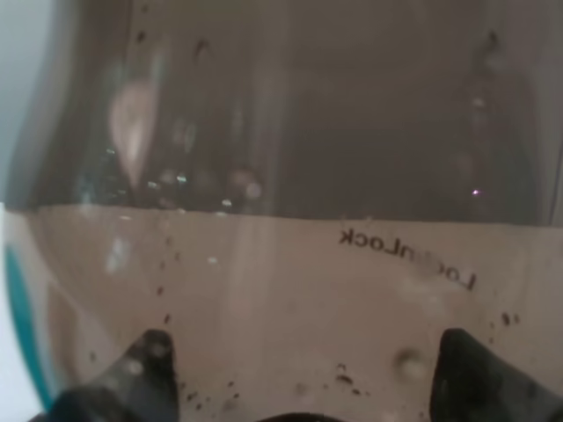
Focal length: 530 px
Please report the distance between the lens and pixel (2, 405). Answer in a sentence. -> The depth of pixel (2, 405) is 8.6 in.
